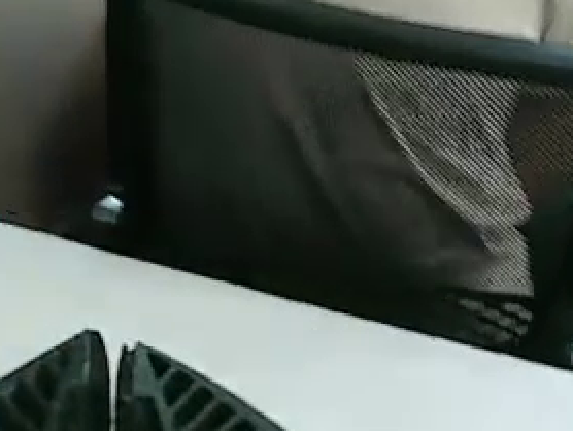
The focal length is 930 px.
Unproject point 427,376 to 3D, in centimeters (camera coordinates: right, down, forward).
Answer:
(8.9, 10.3, 60.1)

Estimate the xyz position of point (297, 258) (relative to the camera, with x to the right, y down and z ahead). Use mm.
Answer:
(9, 36, 781)

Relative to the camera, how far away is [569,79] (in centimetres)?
65.1

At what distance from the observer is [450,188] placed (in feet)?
2.320

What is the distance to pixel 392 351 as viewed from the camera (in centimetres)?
62.2

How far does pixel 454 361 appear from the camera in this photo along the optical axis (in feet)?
2.038

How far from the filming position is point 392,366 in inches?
23.86

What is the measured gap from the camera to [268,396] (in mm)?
549

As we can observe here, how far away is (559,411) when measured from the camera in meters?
0.588

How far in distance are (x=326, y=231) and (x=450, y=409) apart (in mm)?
219

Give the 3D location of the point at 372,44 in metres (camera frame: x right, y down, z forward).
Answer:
(0.060, -0.121, 0.674)

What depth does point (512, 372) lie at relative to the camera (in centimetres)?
62.1

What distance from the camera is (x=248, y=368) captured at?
0.577 meters
